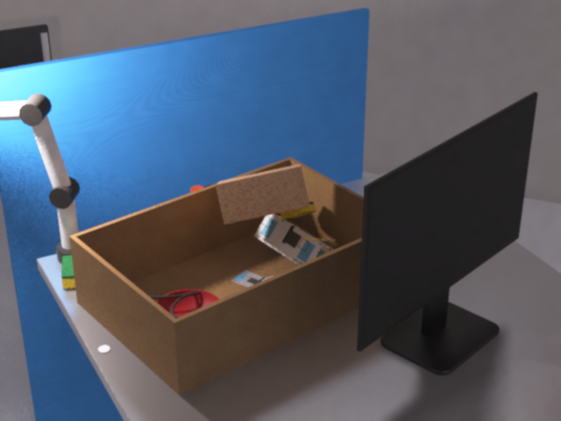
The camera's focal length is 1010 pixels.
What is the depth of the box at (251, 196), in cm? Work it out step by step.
True size ≈ 18.3 cm
Edges: (220, 203), (304, 185)
Apparent size = √((304 - 220)² + (203 - 185)²) = 86 px
Depth = focal length × true size / apparent size = 1010 × 18.3 / 86 = 214.9 cm
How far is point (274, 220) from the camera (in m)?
2.340
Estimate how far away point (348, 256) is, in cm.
210.4
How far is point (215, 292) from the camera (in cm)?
224.4
